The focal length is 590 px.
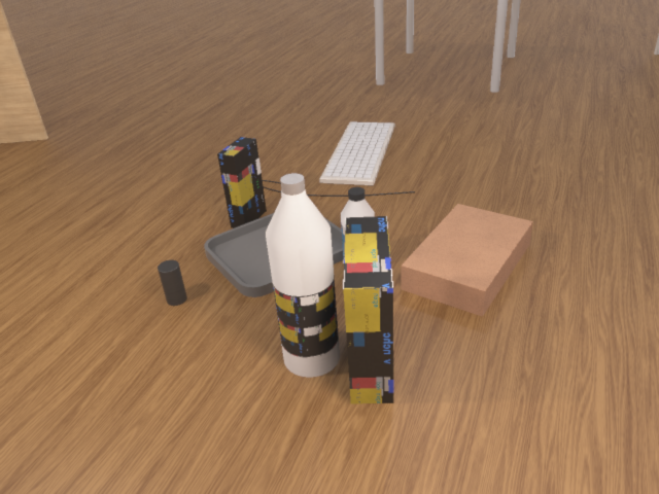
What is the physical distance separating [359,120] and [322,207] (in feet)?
1.684

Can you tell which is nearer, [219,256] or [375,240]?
[375,240]

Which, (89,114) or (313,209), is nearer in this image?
(313,209)

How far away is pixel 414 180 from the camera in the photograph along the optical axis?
139.4cm

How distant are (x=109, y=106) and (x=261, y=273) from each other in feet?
3.892

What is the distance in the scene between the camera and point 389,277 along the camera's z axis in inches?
28.98

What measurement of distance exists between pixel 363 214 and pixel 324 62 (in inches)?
54.31

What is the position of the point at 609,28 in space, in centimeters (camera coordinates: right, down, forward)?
(113.8, -89.1, 239.4)

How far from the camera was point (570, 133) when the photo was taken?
1561mm

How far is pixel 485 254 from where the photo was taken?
1.028m

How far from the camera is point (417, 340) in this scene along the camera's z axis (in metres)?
0.937

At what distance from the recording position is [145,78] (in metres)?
2.225

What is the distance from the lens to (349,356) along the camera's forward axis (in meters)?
0.785

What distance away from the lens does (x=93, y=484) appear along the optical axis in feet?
2.473

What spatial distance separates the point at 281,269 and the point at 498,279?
415mm

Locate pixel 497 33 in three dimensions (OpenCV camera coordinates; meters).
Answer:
(0.505, -0.641, 1.763)

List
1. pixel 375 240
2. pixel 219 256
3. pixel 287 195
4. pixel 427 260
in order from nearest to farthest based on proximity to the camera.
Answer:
pixel 287 195
pixel 375 240
pixel 427 260
pixel 219 256

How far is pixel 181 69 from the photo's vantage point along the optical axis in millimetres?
2297

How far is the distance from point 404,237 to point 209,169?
1.950 feet

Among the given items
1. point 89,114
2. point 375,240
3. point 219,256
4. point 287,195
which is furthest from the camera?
point 89,114

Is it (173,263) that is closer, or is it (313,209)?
(313,209)

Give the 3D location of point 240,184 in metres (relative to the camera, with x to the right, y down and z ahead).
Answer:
(-0.181, -0.127, 1.196)

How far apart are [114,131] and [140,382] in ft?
3.651
